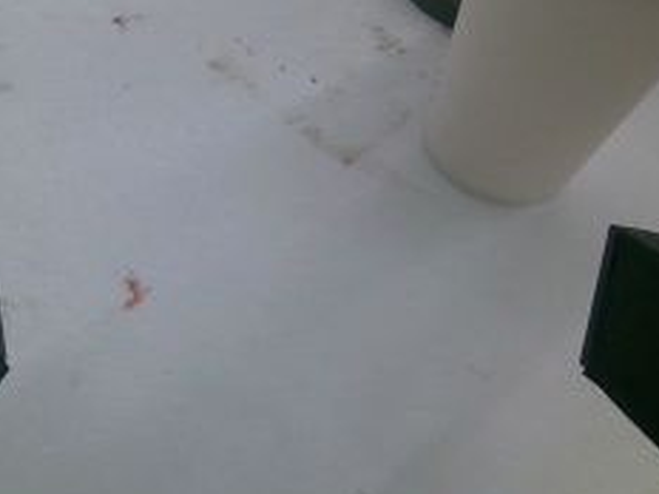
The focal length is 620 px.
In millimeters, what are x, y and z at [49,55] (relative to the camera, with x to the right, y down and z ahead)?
(-113, -78, 234)

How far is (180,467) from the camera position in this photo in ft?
0.499

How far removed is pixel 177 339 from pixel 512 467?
0.096m

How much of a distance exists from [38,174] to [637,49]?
17.9 cm

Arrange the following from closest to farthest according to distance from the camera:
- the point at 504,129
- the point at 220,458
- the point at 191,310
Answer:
the point at 220,458, the point at 191,310, the point at 504,129

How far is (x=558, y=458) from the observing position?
17.4 cm

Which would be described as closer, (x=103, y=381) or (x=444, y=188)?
(x=103, y=381)

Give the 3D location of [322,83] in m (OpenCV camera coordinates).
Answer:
(-0.004, -0.066, 0.249)

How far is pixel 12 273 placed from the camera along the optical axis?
174 millimetres

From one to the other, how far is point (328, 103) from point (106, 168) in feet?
0.295

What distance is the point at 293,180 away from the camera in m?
0.216

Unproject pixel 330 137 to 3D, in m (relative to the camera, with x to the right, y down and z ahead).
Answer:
(0.000, -0.041, 0.232)

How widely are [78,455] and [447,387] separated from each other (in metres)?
0.101

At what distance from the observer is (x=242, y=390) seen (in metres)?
0.167

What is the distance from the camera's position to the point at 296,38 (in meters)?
0.265

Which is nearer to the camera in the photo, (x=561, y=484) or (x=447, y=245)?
(x=561, y=484)

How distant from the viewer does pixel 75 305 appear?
0.172 m

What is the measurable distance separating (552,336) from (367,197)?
2.84 inches

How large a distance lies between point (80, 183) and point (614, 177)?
194mm

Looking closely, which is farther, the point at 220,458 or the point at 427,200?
the point at 427,200

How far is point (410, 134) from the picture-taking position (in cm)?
24.1

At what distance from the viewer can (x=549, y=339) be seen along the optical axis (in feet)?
0.645

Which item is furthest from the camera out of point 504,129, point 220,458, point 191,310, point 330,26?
point 330,26
